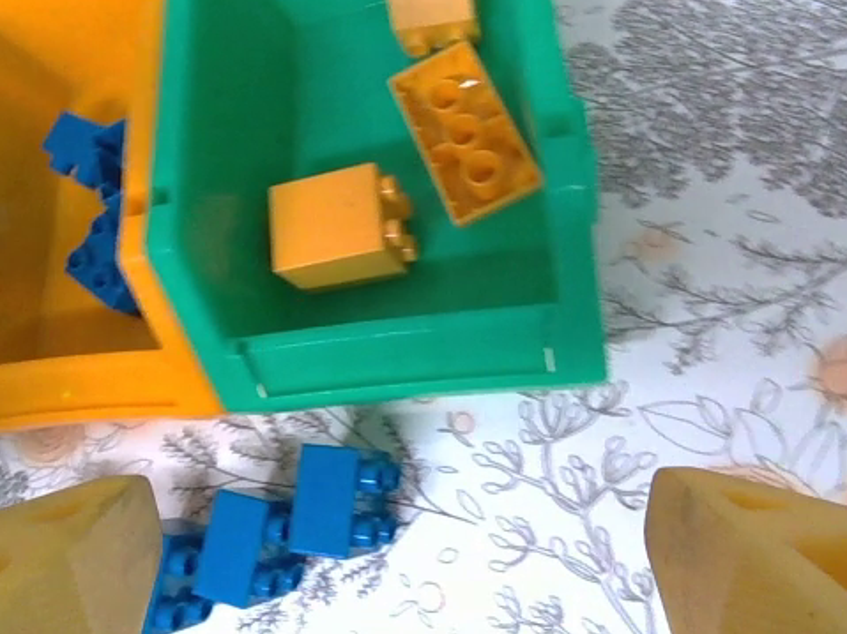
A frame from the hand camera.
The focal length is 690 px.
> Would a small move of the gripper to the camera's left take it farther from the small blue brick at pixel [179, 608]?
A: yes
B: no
B
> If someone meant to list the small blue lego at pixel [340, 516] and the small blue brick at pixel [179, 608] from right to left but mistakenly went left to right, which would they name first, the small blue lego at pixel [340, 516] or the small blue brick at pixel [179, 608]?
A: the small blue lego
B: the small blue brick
B
